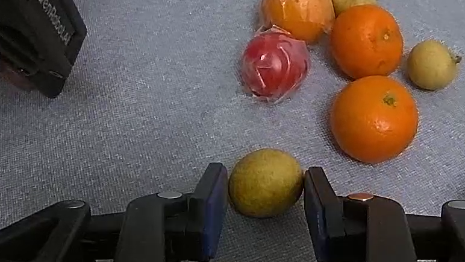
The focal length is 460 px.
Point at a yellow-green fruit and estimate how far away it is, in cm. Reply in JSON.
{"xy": [265, 178], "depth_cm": 15.1}
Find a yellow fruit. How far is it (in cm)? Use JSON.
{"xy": [433, 67], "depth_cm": 21.3}
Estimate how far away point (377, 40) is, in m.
0.21
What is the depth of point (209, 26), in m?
0.26
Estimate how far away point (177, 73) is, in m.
0.23
